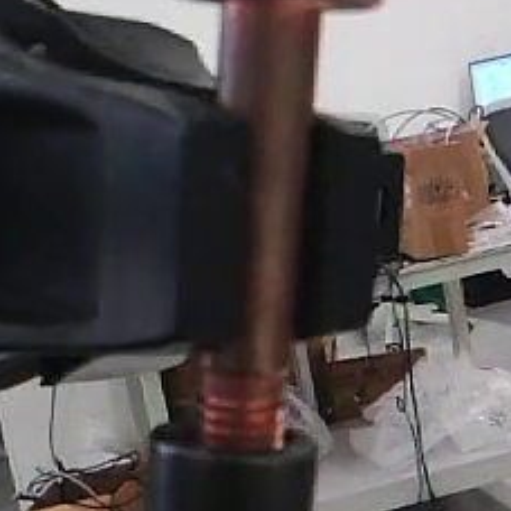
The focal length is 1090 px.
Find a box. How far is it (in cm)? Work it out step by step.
Pixel: (447, 175)
Opposite edges: (436, 132), (449, 255)
Apparent size = sqrt((449 - 436)^2 + (255 - 132)^2) = 124 px
Physical size ≈ 27.8 cm
Distance = focal length * physical size / apparent size = 1090 * 27.8 / 124 = 244.4 cm
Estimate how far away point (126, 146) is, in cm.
10.5
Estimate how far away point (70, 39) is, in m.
0.138
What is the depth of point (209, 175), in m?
0.100
